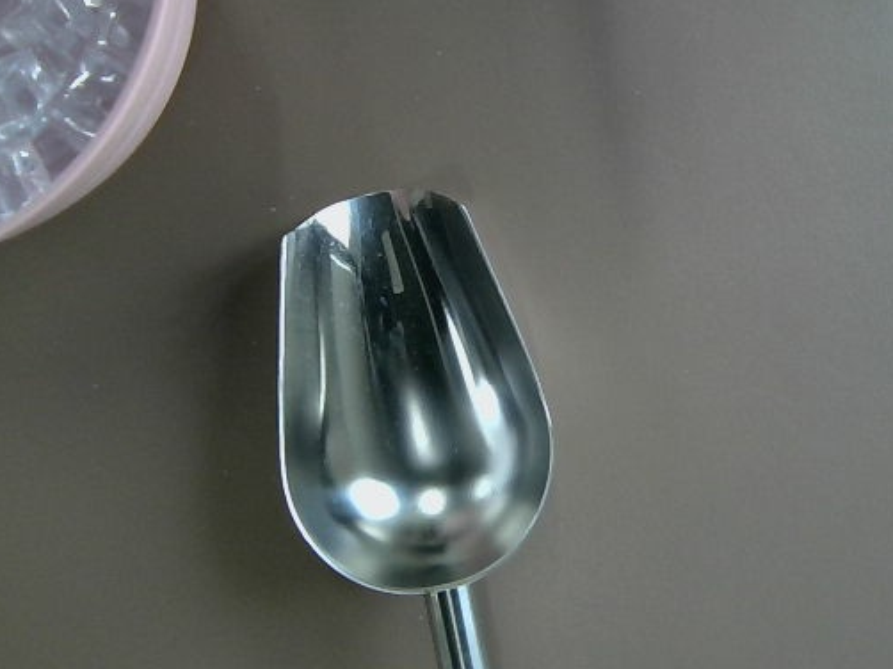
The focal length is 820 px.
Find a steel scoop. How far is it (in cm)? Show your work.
Position in the image: (415, 433)
Edges: (281, 457), (550, 457)
Size in the image = 550 - 281 = 269 px
Actual size ≈ 9.8 cm
Distance from the camera = focal length * actual size / size in the image = 820 * 9.8 / 269 = 29.9 cm
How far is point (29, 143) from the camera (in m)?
0.26
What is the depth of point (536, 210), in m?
0.33
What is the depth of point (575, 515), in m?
0.34
